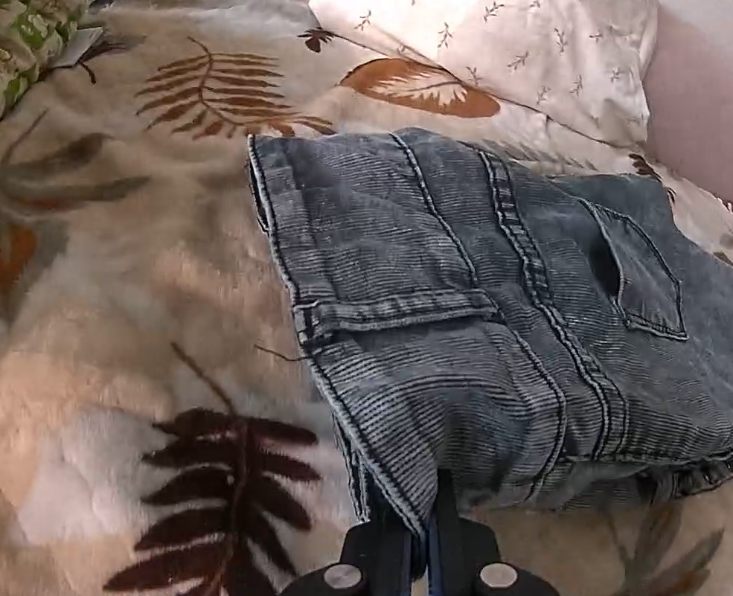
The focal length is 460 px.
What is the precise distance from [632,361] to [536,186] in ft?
0.302

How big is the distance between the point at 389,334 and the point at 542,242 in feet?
0.302

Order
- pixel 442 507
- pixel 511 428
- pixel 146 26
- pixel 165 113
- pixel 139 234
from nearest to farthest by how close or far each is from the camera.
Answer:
1. pixel 442 507
2. pixel 511 428
3. pixel 139 234
4. pixel 165 113
5. pixel 146 26

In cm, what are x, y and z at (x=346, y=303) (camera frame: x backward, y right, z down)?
(-14.0, -0.6, 0.2)

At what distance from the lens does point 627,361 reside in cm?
17.2

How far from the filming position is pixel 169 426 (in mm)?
137

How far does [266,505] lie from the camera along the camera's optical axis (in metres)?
0.136

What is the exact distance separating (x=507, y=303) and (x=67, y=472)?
16.1 cm

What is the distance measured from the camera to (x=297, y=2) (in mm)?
392

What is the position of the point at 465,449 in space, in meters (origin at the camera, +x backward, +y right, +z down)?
(-0.119, 0.027, 0.042)

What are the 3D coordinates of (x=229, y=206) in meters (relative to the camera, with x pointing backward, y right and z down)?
(-0.213, -0.067, -0.045)

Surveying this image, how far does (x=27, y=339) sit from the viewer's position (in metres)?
0.128

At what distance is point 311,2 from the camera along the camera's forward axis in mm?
377

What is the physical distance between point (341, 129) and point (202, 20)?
203 mm

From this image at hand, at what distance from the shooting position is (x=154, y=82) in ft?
0.879

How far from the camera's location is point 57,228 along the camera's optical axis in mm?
173

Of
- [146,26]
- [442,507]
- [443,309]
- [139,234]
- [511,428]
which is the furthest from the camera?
[146,26]

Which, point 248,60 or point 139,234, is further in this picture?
point 248,60

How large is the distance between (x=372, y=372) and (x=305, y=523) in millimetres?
59

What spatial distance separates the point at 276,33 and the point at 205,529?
39.4cm

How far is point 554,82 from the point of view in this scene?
40.0cm

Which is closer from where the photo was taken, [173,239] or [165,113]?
[173,239]

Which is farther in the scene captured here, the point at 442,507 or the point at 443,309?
the point at 443,309
